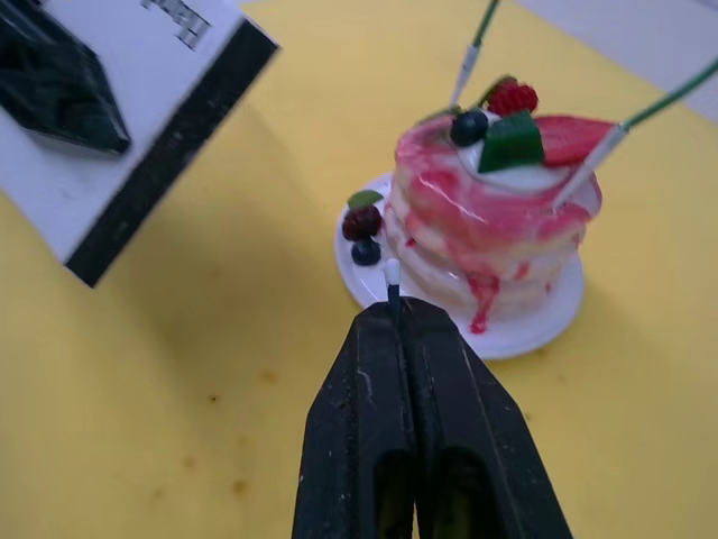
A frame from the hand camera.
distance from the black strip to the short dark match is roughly 6.3 cm
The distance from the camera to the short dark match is 10.9 cm.
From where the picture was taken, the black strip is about 11.1 cm away.
